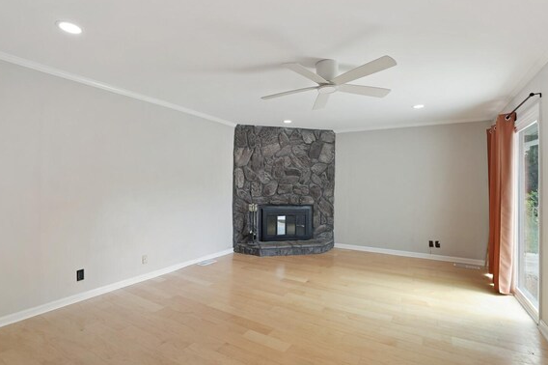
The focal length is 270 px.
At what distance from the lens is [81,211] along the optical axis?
2896mm

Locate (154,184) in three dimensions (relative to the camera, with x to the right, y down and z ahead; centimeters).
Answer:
(-168, 3, 371)

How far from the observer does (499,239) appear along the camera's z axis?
11.4 feet

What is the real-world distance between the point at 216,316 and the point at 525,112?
3.86 metres

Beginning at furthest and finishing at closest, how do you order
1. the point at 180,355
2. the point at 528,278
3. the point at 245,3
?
the point at 528,278, the point at 180,355, the point at 245,3

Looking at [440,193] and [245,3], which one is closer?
[245,3]

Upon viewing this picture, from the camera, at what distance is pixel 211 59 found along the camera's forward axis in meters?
2.43

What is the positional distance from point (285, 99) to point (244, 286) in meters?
2.49

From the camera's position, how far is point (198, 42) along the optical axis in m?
2.15

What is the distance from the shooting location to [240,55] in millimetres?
2350

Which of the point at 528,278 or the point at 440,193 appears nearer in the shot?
the point at 528,278

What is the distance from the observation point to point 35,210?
2.53 metres

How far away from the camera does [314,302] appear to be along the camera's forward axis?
2969 millimetres

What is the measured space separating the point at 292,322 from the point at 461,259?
3.69 metres

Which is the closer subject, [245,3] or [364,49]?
[245,3]

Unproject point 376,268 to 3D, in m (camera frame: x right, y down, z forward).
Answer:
(1.60, 1.35, 4.24)

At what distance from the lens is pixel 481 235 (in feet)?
14.9

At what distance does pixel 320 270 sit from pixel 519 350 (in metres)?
2.27

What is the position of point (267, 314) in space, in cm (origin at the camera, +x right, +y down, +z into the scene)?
(-7, 132, 266)

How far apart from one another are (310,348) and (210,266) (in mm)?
2367

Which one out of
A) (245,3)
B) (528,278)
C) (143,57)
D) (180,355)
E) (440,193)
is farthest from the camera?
(440,193)

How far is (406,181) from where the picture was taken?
510 cm

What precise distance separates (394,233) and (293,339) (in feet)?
11.9
